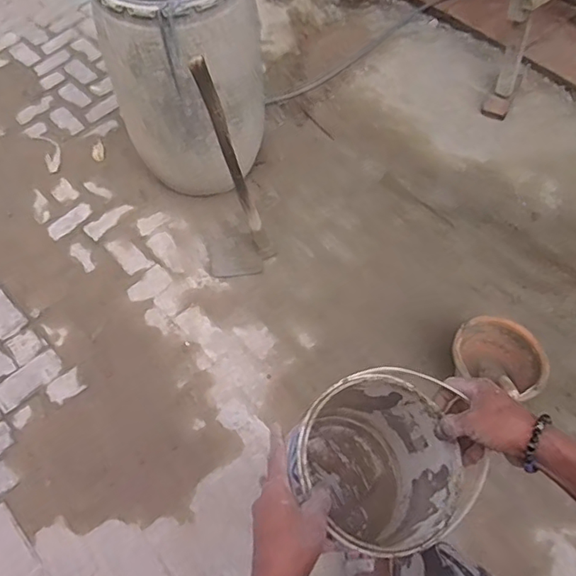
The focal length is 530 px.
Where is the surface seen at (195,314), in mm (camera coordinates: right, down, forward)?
(-279, 81, 1596)

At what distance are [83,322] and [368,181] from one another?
104.6 centimetres

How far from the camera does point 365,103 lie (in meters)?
1.950

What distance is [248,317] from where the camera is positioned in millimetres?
1582

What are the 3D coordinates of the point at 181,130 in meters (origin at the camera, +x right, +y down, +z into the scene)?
(-0.312, -0.465, 1.535)

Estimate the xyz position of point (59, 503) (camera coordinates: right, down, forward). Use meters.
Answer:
(-0.569, 0.536, 1.325)

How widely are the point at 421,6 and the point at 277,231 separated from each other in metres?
1.142

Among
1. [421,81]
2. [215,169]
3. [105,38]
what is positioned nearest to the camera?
[105,38]

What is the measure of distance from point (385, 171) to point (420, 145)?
0.528 ft

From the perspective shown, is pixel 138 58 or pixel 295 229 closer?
pixel 138 58

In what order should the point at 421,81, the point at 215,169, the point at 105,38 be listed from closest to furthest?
the point at 105,38, the point at 215,169, the point at 421,81

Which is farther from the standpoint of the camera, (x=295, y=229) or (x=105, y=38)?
(x=295, y=229)

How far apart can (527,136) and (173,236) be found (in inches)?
48.74

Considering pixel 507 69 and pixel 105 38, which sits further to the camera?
pixel 507 69

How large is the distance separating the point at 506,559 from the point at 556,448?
0.921m

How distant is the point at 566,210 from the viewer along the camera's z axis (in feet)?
5.410

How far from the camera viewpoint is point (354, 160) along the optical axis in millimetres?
1875

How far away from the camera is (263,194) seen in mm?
1861

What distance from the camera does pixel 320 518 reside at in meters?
0.476

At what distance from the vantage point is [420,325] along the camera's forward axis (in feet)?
5.357

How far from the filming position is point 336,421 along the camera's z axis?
2.433 ft

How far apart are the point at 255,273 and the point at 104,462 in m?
0.697

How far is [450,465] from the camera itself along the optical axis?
586 millimetres
